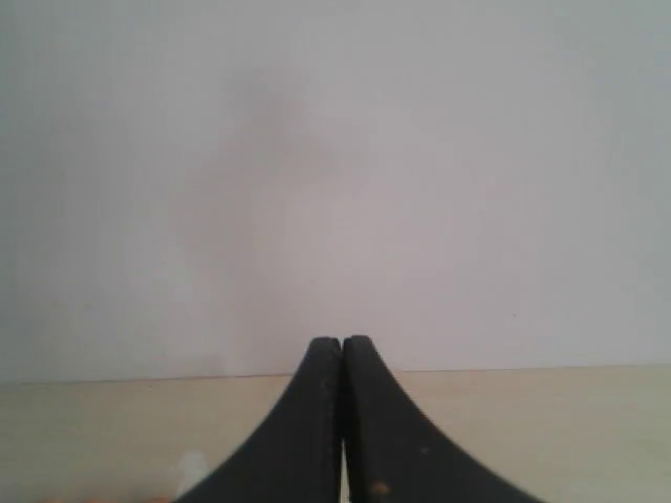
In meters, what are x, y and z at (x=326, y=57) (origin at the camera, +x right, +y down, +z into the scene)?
(-0.007, -0.167, 0.495)

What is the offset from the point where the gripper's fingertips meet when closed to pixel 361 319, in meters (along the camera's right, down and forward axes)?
(0.032, 0.073, 0.511)

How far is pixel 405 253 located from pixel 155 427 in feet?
1.207

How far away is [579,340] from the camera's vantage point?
603 millimetres

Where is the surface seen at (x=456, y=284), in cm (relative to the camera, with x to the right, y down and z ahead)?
(14.0, 6.0, 59.0)

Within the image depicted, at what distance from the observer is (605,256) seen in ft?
1.809

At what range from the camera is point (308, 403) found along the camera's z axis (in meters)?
0.087

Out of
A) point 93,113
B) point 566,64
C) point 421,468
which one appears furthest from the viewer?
point 93,113

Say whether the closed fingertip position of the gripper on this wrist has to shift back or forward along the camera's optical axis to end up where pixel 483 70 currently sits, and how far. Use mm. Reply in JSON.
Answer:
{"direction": "forward", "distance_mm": 362}

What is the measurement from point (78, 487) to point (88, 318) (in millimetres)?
212

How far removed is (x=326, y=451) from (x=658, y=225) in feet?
1.852

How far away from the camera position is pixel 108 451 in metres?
0.607

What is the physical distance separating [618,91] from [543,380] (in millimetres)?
334

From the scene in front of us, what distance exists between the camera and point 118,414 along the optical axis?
66.1cm

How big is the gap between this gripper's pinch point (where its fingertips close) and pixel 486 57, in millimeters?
429

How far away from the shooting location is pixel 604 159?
0.506 metres

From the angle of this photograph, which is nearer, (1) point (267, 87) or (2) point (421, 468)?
(2) point (421, 468)

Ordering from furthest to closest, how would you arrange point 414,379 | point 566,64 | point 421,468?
1. point 414,379
2. point 566,64
3. point 421,468

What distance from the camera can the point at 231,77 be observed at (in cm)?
51.7

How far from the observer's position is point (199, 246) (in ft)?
2.018

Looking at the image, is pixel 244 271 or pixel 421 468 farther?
pixel 244 271

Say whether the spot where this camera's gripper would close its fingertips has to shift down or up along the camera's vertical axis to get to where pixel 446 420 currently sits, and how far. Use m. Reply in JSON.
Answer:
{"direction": "down", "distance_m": 0.177}

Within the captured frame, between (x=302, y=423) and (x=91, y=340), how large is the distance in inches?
28.07

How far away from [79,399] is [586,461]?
616 millimetres

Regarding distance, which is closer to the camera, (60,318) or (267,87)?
(267,87)

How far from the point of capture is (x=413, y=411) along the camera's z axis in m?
0.084

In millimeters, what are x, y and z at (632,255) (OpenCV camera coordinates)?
(314, 25, 547)
